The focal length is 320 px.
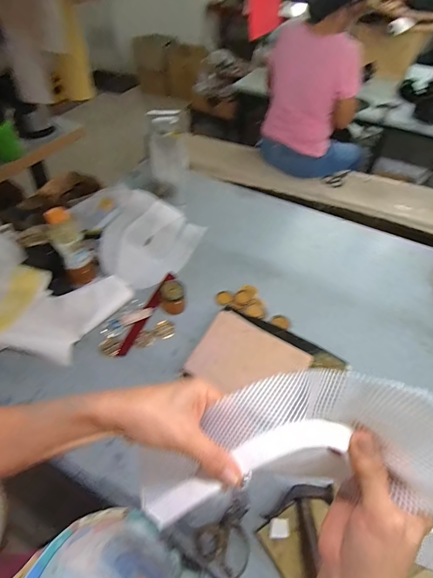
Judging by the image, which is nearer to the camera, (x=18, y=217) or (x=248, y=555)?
(x=248, y=555)

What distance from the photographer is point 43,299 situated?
77.5cm

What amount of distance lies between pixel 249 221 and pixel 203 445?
0.806 meters

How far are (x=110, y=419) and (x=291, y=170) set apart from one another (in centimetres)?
150.7

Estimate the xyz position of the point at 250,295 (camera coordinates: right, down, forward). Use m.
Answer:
(0.084, 0.017, 0.787)

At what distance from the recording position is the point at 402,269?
2.986 ft

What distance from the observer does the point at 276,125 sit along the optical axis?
1.432m

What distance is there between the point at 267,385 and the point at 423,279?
79.4 centimetres

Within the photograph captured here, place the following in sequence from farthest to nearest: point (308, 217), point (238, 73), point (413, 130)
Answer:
point (238, 73) > point (413, 130) > point (308, 217)

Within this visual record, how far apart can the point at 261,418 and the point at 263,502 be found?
1.090 ft

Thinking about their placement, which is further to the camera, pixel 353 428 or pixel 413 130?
pixel 413 130

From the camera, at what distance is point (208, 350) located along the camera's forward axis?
2.201ft

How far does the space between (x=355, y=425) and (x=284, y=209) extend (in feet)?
2.901

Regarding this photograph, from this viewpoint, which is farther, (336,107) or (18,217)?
(336,107)

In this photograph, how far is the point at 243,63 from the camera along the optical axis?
1886 millimetres

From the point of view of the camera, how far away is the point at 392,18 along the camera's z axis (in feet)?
5.197

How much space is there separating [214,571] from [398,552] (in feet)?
1.155

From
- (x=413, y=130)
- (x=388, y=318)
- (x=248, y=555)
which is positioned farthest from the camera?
(x=413, y=130)

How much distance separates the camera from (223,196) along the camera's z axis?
3.379 feet

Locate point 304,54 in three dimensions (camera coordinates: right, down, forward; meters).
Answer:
(0.347, -0.922, 1.242)

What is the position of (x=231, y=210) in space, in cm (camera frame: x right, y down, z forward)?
(4.7, -24.9, 100.8)

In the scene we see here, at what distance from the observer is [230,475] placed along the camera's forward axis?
27.4 centimetres

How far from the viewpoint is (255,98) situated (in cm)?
182.3
